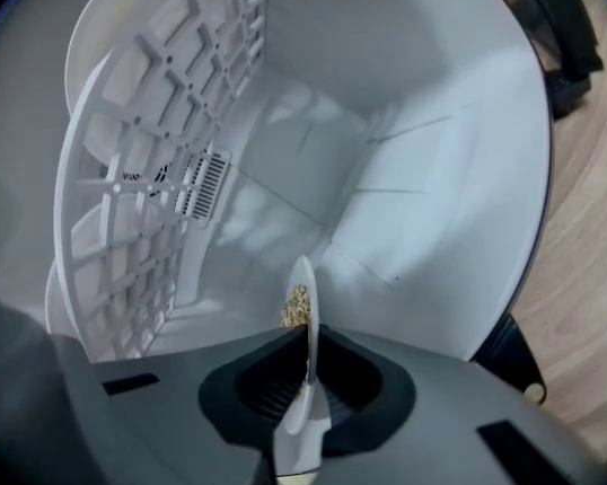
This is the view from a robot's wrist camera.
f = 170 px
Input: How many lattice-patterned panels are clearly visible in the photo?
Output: There is one lattice-patterned panel clearly visible.
Input: Now determine: the spot at <437, 129> or the spot at <247, 221>, which is farther from the camera?
Output: The spot at <247, 221>.
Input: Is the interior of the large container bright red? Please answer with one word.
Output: No
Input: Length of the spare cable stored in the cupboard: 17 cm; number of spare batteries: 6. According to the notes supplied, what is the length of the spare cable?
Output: 17 cm
Input: Depth estimate for the spot at <381, 359>, please.
Output: 6 centimetres.
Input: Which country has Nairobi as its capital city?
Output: Kenya
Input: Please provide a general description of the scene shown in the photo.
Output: The photo looks down into a pale container with smooth inner walls and dark fittings on its outer edge. A white lattice panel stands at the left, and a wood-patterned surface is visible at the right. In the foreground, a gripper with dark fingers holds a thin, pale implement beside which small tan particles can be seen.
Input: Does the point at <439, 176> lie farther from the camera than the spot at <374, 121>? (yes/no)
Output: No.
